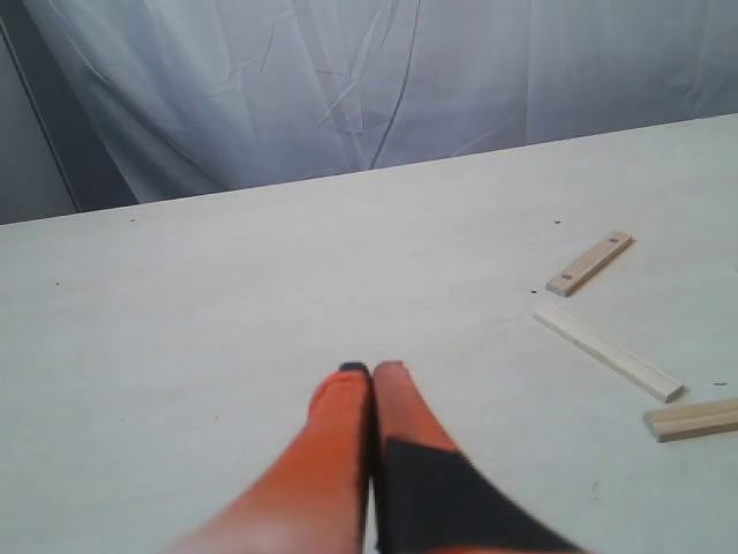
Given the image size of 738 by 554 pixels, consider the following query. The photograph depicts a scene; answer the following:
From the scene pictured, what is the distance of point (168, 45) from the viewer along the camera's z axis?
2.459ft

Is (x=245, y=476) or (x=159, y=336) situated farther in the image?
(x=159, y=336)

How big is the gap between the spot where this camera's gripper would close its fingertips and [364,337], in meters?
0.318

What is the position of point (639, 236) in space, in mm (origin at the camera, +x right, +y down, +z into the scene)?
(248, -14, 520)

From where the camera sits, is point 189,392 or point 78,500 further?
point 189,392

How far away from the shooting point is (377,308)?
465 millimetres

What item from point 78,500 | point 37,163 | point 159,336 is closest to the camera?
point 78,500

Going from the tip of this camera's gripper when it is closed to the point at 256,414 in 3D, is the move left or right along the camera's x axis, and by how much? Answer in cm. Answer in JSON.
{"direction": "left", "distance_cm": 7.5}

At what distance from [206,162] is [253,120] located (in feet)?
0.328

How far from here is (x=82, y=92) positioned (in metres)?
0.809

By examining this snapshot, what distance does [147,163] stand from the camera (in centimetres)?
86.2

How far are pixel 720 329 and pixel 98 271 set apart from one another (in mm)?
534

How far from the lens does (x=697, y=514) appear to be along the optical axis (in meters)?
0.295

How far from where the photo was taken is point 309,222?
0.603 m

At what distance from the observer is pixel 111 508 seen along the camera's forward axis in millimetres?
331

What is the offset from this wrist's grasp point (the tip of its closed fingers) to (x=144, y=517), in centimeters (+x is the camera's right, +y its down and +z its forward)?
(-12.7, 11.8, 20.4)

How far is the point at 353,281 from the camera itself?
50.2 centimetres

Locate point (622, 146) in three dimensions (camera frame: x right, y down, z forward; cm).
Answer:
(30.8, -12.7, 69.2)

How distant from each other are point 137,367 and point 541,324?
1.005ft

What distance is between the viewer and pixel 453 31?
75.3 cm

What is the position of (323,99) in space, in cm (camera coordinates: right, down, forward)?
(-6.1, -21.1, 79.2)

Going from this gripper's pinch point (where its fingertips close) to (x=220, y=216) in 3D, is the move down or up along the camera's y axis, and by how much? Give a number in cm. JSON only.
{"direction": "up", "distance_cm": 7.1}

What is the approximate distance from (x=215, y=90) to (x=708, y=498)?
28.00 inches

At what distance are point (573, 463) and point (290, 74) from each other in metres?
0.615

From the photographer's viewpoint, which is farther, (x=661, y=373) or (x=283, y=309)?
(x=283, y=309)

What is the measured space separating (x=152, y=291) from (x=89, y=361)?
0.092 metres

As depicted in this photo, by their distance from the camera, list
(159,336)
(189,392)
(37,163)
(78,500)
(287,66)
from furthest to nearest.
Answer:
(37,163) → (287,66) → (159,336) → (189,392) → (78,500)
